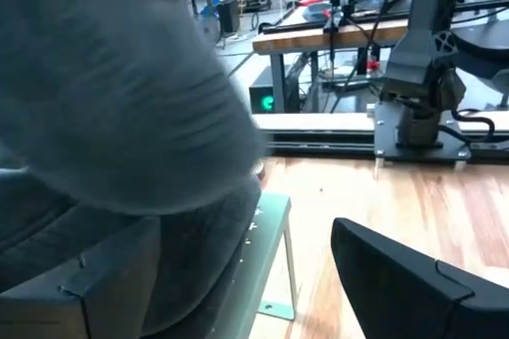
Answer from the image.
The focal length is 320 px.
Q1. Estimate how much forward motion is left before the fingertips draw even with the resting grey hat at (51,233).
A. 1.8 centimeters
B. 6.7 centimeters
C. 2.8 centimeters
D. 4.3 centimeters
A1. C

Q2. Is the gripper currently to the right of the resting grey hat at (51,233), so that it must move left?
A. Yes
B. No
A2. A

